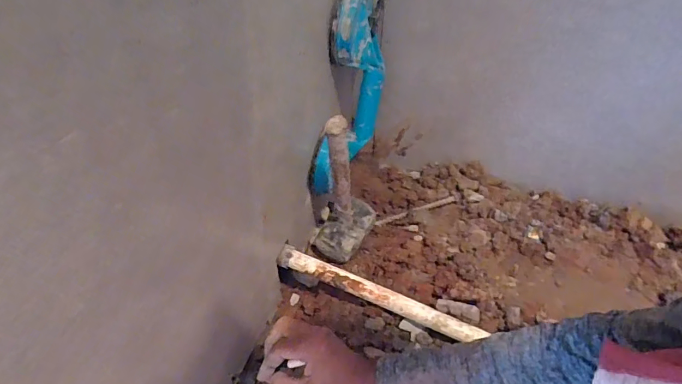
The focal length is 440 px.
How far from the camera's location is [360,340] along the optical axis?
60.6cm

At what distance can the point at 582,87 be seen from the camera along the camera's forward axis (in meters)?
0.642

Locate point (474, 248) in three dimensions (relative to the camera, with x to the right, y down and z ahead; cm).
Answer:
(21.2, 9.0, 69.5)

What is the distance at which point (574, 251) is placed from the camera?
71.0 cm

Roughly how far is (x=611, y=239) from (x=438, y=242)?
0.953 ft

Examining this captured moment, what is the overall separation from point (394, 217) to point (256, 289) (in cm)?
30.4

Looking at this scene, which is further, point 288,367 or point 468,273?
point 468,273

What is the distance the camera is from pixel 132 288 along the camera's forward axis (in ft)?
0.830

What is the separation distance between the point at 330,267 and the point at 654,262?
50.0cm

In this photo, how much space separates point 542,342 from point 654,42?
439 millimetres

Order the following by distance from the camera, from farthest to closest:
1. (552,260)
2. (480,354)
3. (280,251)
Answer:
(552,260) > (280,251) > (480,354)

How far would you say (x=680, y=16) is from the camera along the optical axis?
55.3cm

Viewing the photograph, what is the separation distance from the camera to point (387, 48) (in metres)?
0.709

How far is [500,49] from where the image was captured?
25.78 inches

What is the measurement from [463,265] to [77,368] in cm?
53.5

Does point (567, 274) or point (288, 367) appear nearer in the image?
point (288, 367)

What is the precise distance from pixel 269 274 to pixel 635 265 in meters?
0.564

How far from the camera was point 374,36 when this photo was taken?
2.062ft

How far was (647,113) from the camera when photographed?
2.098ft

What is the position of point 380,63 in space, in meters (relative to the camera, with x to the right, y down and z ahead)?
(0.057, -0.187, 0.635)

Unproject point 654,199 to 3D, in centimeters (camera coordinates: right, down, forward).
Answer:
(53.6, 1.4, 74.6)

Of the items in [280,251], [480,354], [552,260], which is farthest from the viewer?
[552,260]
